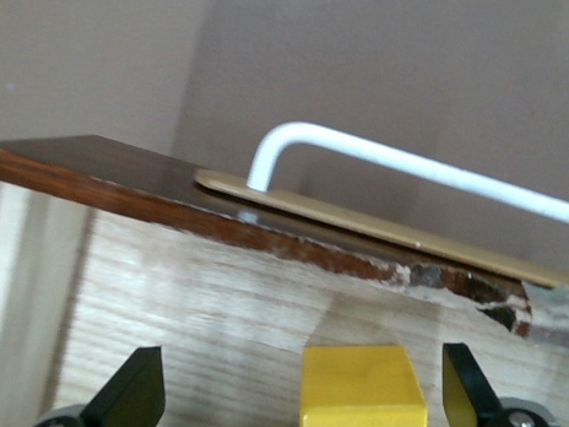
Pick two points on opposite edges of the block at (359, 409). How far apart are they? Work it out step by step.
Real span ≈ 4.9 cm
Opposite edges: (301, 409), (427, 409)
Apparent span = 427 - 301 = 126 px
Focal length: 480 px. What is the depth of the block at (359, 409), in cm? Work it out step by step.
Distance = focal length · real span / apparent span = 480 · 4.9 / 126 = 18.7 cm
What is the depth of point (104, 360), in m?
0.23
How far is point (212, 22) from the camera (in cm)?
31.1
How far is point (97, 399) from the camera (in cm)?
11.7
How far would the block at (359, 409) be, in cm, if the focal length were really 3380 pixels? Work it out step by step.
Distance = focal length · real span / apparent span = 3380 · 4.9 / 126 = 131.4 cm
